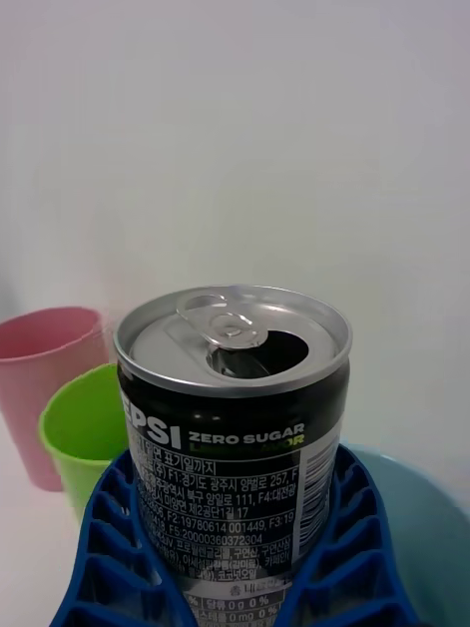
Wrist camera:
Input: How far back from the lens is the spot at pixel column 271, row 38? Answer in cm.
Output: approx. 28.9 cm
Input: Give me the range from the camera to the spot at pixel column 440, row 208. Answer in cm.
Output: approx. 24.9 cm
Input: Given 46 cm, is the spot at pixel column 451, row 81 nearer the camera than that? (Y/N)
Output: Y
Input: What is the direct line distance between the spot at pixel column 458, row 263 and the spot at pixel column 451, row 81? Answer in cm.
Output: approx. 10.7 cm
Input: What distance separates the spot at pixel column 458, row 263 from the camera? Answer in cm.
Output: approx. 25.2 cm
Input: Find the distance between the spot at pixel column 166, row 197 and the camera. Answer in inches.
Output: approx. 16.3 in
